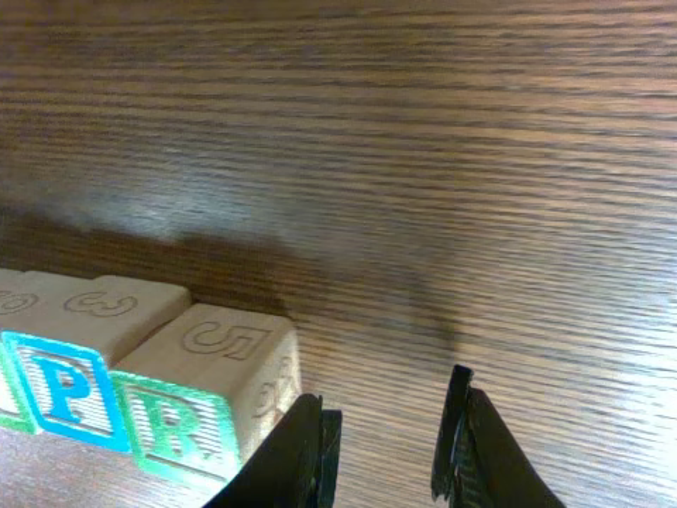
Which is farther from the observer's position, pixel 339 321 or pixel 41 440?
pixel 41 440

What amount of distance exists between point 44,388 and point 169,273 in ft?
0.126

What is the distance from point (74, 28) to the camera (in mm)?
106

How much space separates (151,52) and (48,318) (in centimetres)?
6.5

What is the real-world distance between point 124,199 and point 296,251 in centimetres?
4.9

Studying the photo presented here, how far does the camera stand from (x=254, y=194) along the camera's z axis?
106mm

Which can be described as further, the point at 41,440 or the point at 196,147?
the point at 41,440

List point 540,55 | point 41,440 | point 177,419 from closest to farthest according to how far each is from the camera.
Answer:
1. point 540,55
2. point 177,419
3. point 41,440

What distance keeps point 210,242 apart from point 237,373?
0.119 feet

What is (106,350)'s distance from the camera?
9.8cm

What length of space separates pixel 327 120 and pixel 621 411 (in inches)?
3.46

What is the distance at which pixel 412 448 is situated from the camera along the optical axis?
0.392 ft

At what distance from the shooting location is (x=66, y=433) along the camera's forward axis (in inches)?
4.46

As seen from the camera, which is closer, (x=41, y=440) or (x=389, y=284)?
(x=389, y=284)

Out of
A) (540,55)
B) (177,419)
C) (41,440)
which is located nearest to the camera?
(540,55)

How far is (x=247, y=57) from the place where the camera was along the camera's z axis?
0.308 ft

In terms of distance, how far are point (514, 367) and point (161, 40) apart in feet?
0.344

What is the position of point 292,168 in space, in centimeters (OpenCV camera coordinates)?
(-1.0, -1.9, 10.0)

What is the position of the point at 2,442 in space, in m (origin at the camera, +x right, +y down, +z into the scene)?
(-0.140, 0.079, 0.196)

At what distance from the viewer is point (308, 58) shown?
3.53 inches

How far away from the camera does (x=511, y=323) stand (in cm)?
9.6

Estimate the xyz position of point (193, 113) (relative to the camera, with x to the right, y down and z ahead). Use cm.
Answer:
(-3.2, -3.1, 10.3)

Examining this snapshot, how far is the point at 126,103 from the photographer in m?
0.109
